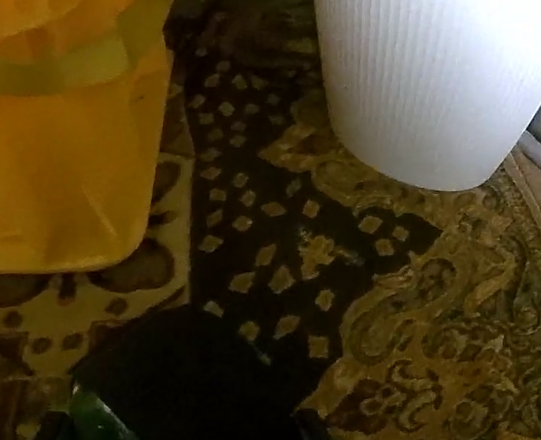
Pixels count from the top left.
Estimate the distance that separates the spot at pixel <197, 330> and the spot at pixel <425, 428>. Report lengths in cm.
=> 9.3 centimeters
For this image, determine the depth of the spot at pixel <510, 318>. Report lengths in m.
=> 0.180 meters
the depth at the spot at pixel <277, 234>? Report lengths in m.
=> 0.204 meters
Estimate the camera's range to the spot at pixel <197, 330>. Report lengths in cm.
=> 11.5 centimeters
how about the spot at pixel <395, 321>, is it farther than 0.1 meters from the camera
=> yep
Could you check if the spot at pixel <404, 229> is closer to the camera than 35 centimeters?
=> yep
